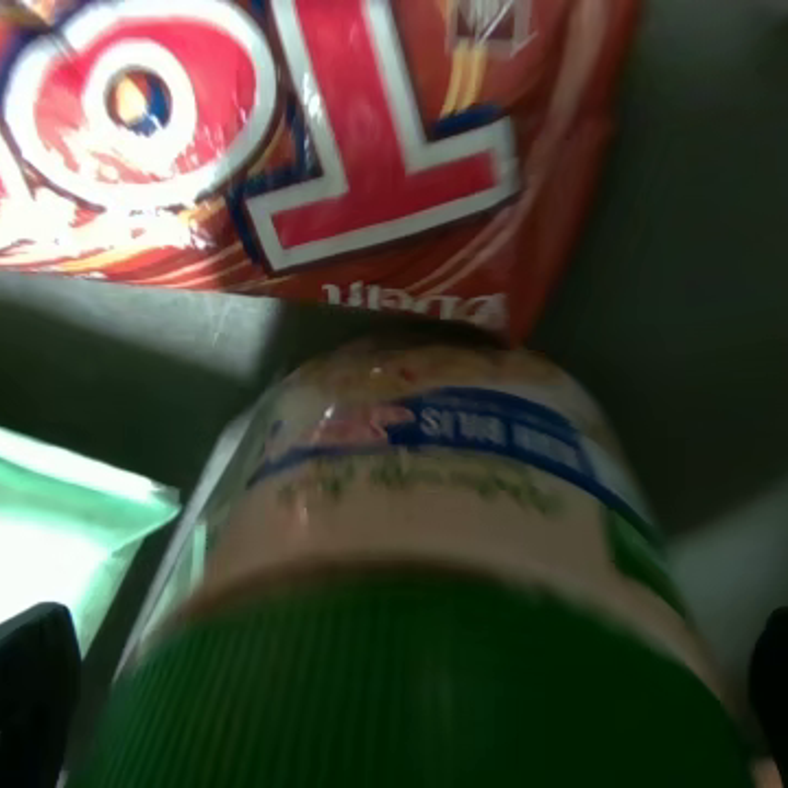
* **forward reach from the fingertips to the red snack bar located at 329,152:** 16 mm.
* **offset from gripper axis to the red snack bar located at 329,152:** 8 mm left, 61 mm up.
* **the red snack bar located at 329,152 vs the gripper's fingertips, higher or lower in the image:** Higher.
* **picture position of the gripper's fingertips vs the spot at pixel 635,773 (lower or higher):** Higher.
